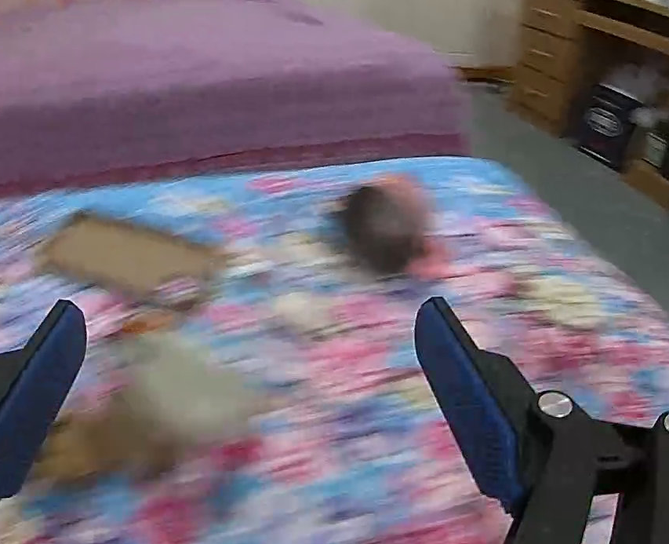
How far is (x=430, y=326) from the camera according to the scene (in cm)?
11.8

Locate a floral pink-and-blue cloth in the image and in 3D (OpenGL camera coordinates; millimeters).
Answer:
(249,505), at (-39, -124, -232)

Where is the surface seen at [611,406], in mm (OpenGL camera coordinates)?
(195, -101, -291)

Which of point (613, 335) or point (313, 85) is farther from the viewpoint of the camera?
point (313, 85)

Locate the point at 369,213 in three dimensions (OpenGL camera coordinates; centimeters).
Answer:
(2.7, 4.6, -38.0)

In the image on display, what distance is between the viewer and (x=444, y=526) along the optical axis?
23.0 cm

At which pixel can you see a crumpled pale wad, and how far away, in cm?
[186,391], 23.2 cm

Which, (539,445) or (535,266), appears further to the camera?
(535,266)

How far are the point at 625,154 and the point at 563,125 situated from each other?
1.240 ft

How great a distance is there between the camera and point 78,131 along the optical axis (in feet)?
2.743

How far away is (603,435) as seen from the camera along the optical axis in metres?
0.076

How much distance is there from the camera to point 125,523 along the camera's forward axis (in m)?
0.210

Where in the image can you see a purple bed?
[92, 89]

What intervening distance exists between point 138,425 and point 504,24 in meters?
3.079

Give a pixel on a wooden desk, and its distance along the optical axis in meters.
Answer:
[609, 57], 1.855 meters

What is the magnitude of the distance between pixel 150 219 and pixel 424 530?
32.9 centimetres

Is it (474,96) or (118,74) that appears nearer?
(118,74)

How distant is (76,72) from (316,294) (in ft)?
2.789

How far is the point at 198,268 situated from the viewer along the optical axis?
36.8 centimetres

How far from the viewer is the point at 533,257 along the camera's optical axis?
41.3 centimetres

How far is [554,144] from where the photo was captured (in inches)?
79.28
